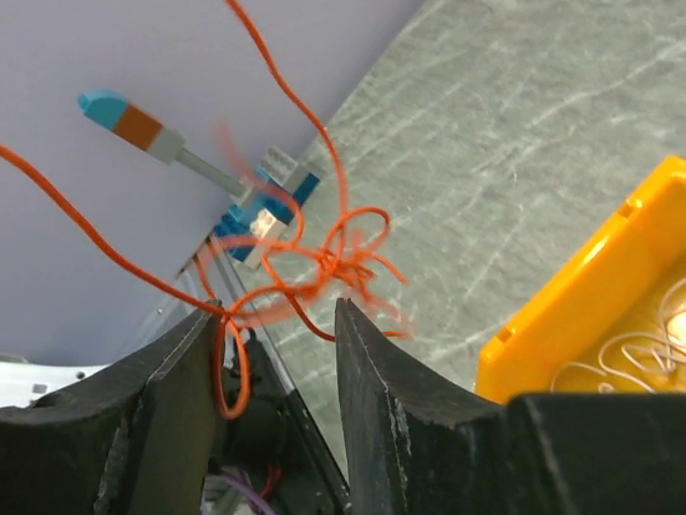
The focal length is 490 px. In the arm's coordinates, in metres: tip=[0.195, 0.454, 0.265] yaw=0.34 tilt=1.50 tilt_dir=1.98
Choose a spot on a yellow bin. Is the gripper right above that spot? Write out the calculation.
Yellow bin: at (640, 242)
Going straight down, the gripper lands at: (565, 443)
Error right in the image ≈ 0.083 m
Error up in the image ≈ 0.081 m
Image right, in the arm's axes = (cos(yaw), sin(yaw)) = (cos(0.34), sin(0.34)) = (0.943, 0.333)
Image up, in the arm's axes = (-sin(yaw), cos(yaw)) = (-0.333, 0.943)
Move = error right · image right + error up · image up = 0.083 · (0.943, 0.333) + 0.081 · (-0.333, 0.943) = (0.051, 0.104) m
Goal = tip + move = (0.195, 0.454) + (0.051, 0.104) = (0.246, 0.558) m
Distance to move = √(0.051² + 0.104²) = 0.116 m
Lined up (within 0.02 m)? 0.116 ≥ 0.02, so no
